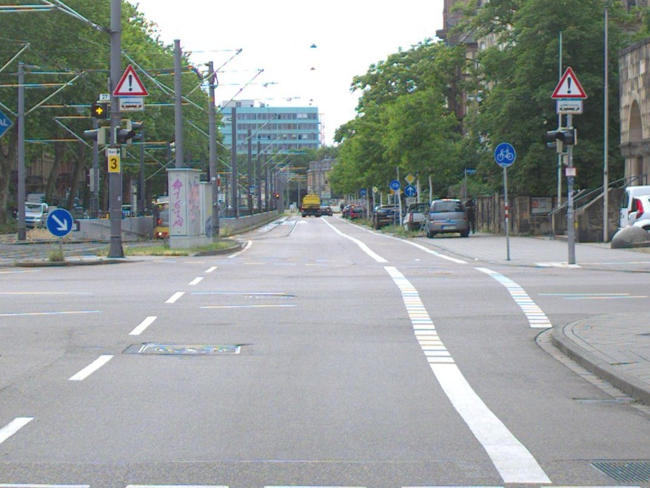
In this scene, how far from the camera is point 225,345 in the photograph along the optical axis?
71.7 feet

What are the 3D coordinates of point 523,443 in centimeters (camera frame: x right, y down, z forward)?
(125, 124, 1314)

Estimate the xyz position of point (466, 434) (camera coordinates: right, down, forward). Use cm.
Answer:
(92, 123, 1354)

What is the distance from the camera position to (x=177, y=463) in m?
11.9

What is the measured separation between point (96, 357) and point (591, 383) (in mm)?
4852

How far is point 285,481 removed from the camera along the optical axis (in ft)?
36.8

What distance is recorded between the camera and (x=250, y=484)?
10977 millimetres

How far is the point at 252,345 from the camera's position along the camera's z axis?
21964mm

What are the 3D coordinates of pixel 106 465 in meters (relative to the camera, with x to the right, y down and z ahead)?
(-1.23, 1.24, 11.83)

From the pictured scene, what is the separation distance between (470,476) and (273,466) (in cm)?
113

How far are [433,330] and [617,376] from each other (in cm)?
548

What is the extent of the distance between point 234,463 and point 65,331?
11.8 meters

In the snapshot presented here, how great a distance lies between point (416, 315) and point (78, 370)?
8.71 meters

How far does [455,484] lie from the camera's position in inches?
438

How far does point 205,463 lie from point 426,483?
4.64 feet

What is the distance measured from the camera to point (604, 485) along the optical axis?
11.1 m

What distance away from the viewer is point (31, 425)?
1384cm

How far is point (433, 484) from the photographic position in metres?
11.1
